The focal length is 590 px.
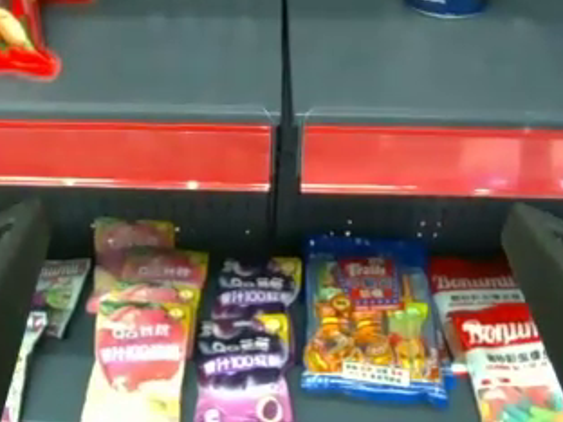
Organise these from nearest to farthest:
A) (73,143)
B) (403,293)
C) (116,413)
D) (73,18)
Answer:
1. (73,143)
2. (73,18)
3. (116,413)
4. (403,293)

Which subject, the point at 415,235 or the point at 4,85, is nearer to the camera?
the point at 4,85

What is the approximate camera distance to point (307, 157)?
0.359 metres

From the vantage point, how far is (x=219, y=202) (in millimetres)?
781

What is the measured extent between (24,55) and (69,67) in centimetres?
3.0

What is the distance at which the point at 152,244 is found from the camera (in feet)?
2.611

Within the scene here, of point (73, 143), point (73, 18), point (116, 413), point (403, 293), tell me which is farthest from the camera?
point (403, 293)

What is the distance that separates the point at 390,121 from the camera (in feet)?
1.167

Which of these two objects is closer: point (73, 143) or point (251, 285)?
point (73, 143)

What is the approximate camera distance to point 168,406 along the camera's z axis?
0.632m

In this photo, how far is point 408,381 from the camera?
650 millimetres

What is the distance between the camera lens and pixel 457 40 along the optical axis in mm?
440

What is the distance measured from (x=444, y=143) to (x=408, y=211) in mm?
447

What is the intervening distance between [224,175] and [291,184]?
0.148ft

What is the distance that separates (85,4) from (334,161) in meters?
0.263

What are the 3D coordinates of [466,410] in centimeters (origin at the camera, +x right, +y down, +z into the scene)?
(20.4, 22.2, 65.8)

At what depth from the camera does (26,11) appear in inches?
15.64

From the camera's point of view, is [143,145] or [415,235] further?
[415,235]

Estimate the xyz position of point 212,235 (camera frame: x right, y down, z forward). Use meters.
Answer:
(-0.096, 0.035, 0.808)

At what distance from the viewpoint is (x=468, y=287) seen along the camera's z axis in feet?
2.518

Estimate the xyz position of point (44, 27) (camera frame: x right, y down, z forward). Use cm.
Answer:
(-18.1, -13.9, 44.6)

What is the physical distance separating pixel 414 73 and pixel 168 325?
16.82 inches

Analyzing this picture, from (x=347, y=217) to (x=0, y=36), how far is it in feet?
1.667
